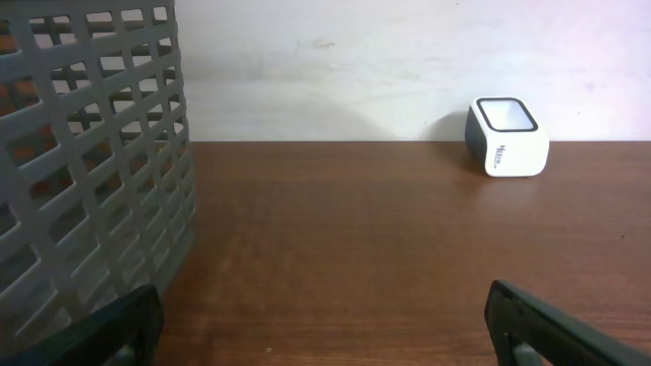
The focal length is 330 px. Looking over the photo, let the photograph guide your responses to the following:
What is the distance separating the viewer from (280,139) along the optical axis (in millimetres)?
641

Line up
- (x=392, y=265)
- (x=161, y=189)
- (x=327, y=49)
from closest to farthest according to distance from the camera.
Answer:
(x=161, y=189)
(x=392, y=265)
(x=327, y=49)

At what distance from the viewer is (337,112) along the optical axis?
23.82 inches

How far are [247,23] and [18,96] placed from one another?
1.054 feet

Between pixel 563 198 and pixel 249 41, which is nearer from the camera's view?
pixel 563 198

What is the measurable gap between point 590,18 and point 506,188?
0.304 metres

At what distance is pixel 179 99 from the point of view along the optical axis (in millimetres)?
303

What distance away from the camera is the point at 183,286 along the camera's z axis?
1.060 ft

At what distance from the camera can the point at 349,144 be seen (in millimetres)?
604

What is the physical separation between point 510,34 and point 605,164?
25.4cm

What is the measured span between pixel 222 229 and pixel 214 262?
0.193 ft

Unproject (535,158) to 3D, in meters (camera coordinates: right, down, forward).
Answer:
(0.304, -0.037, 0.476)

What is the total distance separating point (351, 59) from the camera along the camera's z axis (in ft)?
1.825

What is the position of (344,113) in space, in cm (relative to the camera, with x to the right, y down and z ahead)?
(3.3, -12.9, 60.5)

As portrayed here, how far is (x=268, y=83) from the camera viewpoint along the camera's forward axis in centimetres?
58.8

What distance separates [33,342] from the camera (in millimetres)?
168

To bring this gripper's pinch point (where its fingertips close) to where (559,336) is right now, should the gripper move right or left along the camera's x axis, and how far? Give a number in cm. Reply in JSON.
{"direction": "right", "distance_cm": 5.0}

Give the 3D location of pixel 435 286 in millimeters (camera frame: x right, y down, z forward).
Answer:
(104, 98, 315)

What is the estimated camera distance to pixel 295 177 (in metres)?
0.508

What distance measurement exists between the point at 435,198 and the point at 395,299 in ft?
0.615

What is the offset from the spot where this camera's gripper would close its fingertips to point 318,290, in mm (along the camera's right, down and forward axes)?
(-6, 68, 220)

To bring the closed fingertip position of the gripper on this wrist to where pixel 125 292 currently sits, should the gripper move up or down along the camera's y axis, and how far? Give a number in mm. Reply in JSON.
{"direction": "down", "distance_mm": 46}

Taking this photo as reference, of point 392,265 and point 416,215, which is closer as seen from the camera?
point 392,265

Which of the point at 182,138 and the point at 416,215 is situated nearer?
the point at 182,138

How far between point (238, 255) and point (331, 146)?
0.301 meters

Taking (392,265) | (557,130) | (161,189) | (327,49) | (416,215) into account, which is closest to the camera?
(161,189)

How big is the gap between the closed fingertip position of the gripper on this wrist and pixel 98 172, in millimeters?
185
